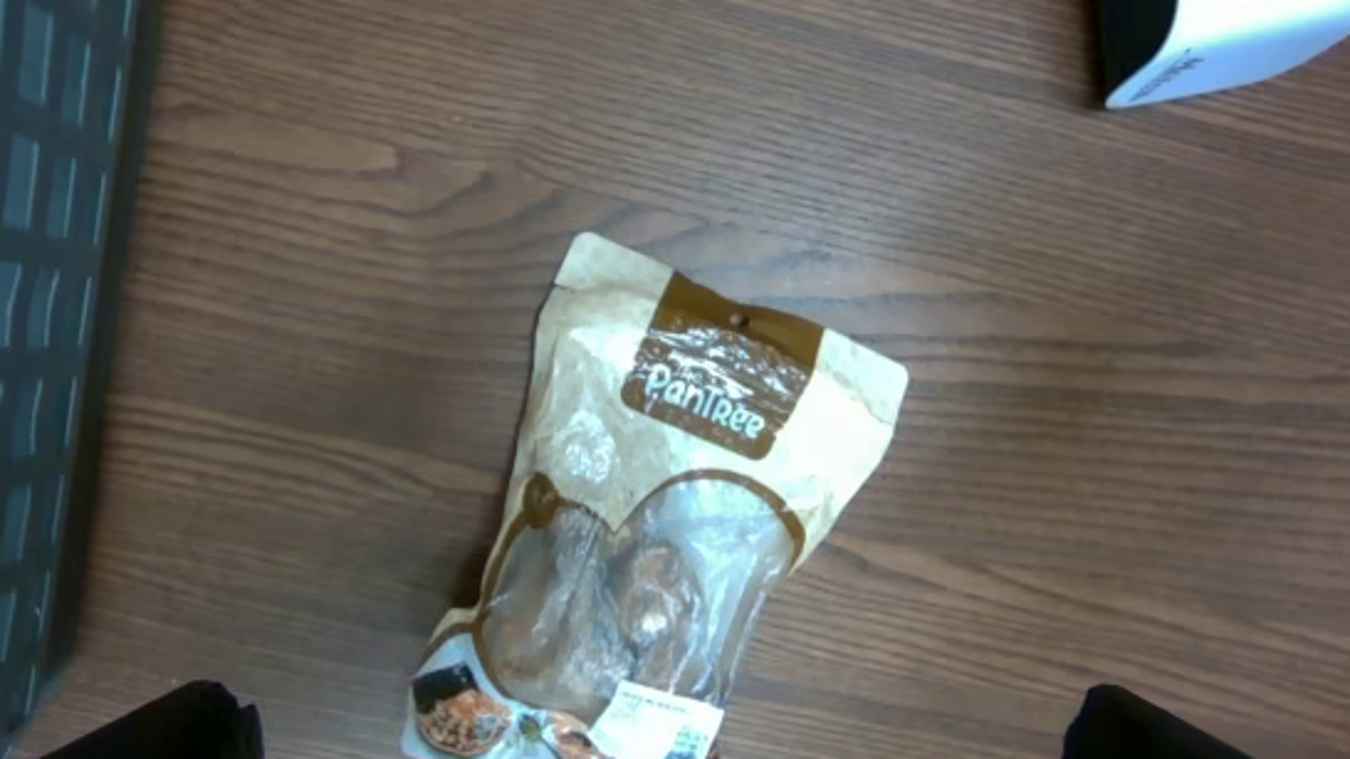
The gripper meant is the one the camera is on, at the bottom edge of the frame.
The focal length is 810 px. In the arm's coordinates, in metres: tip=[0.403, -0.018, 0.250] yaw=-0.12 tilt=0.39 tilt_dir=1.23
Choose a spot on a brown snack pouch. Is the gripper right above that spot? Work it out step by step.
Brown snack pouch: at (710, 409)
Where the gripper would land: (579, 485)
Gap right in the image ~ 0.054 m
Gap up in the image ~ 0.032 m
Image right, in the arm's axes = (cos(yaw), sin(yaw)) = (cos(-0.12), sin(-0.12)) = (0.993, -0.120)
Image up, in the arm's axes = (-sin(yaw), cos(yaw)) = (0.120, 0.993)
Move = gap right * image right + gap up * image up = 0.054 * (0.993, -0.120) + 0.032 * (0.120, 0.993) = (0.057, 0.025) m
Goal = tip + move = (0.403, -0.018) + (0.057, 0.025) = (0.460, 0.007) m
Length of the move = sqrt(0.057**2 + 0.025**2) = 0.062 m
Lined up (within 0.02 m)? 0.062 >= 0.02, so no
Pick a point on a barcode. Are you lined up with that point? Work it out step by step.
Barcode: at (683, 755)
Where the gripper would land: (579, 485)
Gap right in the image ~ 0.044 m
Gap up in the image ~ -0.112 m
Image right, in the arm's axes = (cos(yaw), sin(yaw)) = (cos(-0.12), sin(-0.12)) = (0.993, -0.120)
Image up, in the arm's axes = (-sin(yaw), cos(yaw)) = (0.120, 0.993)
Move = gap right * image right + gap up * image up = 0.044 * (0.993, -0.120) + (-0.112) * (0.120, 0.993) = (0.030, -0.116) m
Goal = tip + move = (0.403, -0.018) + (0.030, -0.116) = (0.433, -0.134) m
Length of the move = sqrt(0.030**2 + (-0.116)**2) = 0.120 m
Lined up (within 0.02 m)? 0.120 >= 0.02, so no
